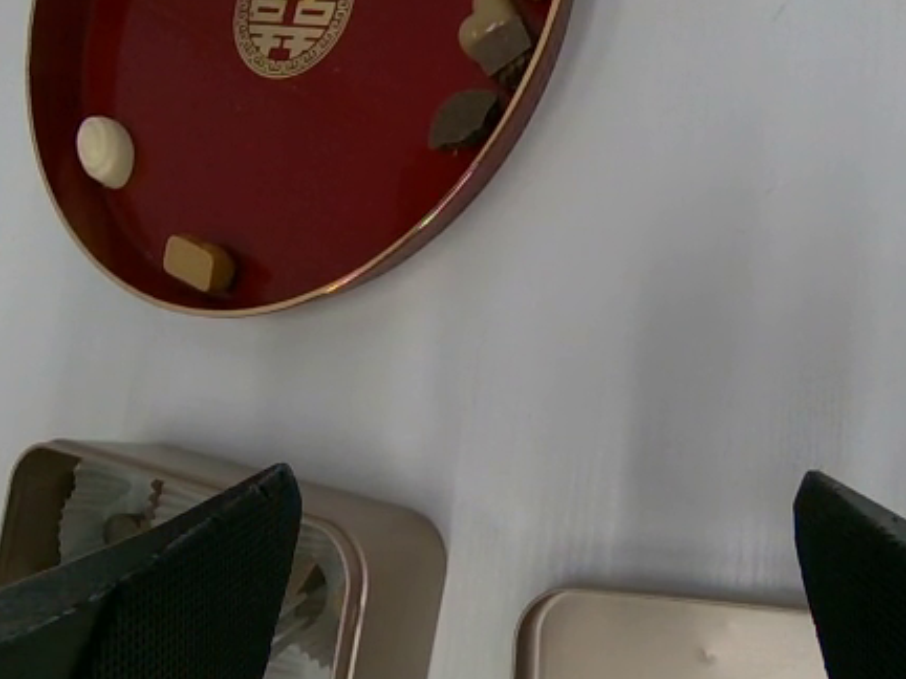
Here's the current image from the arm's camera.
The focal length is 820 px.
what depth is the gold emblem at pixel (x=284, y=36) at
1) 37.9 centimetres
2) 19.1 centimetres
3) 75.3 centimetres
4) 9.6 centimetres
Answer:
1) 37.9 centimetres
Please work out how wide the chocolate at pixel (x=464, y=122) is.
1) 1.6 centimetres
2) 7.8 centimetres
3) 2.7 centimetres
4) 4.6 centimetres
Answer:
3) 2.7 centimetres
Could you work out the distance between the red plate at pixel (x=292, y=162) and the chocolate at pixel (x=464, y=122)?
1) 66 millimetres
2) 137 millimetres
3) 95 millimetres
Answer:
3) 95 millimetres
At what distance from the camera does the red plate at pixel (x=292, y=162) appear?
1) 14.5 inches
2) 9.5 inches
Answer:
1) 14.5 inches
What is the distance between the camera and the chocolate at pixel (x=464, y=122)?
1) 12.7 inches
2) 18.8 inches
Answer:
1) 12.7 inches
